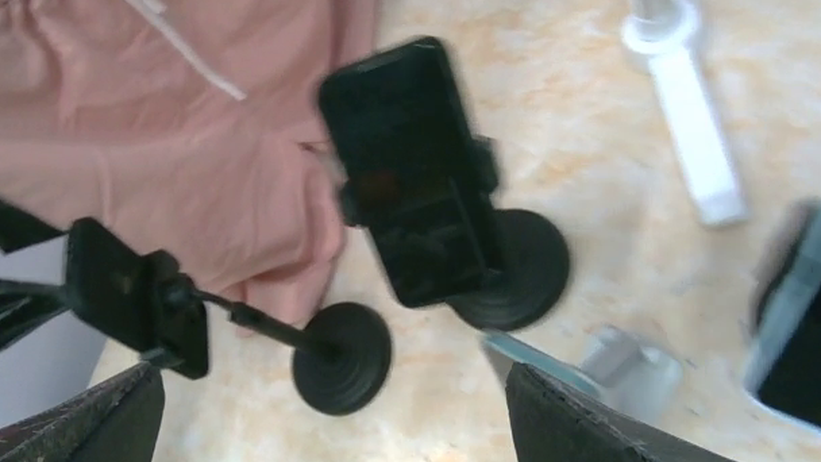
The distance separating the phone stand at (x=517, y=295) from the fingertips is 36 cm.
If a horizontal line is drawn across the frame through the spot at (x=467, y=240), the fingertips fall below it.
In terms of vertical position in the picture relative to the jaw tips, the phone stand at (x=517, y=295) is further up.
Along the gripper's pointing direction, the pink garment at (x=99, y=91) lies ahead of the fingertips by 36 cm.
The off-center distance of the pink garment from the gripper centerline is 20 cm to the left.
